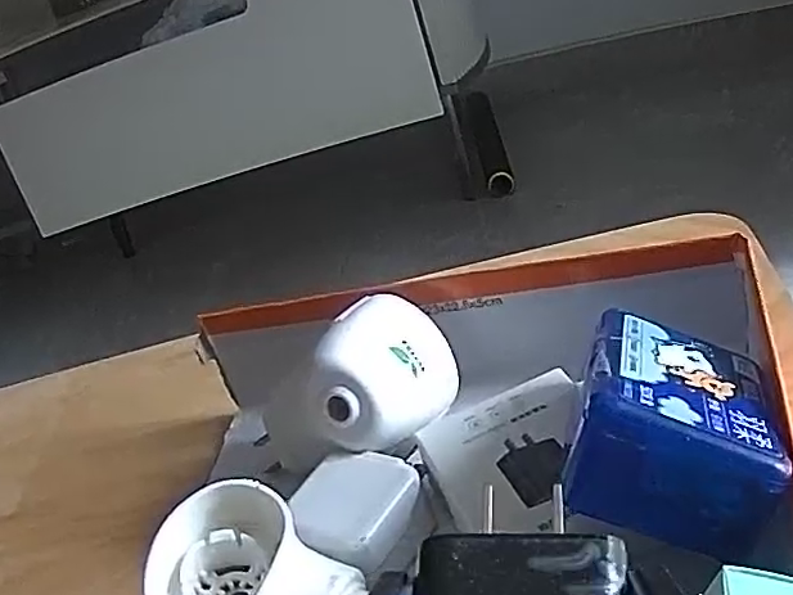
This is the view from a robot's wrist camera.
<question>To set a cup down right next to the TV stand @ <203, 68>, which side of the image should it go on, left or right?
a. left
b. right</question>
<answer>a</answer>
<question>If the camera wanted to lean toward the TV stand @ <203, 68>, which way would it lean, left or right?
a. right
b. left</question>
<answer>b</answer>
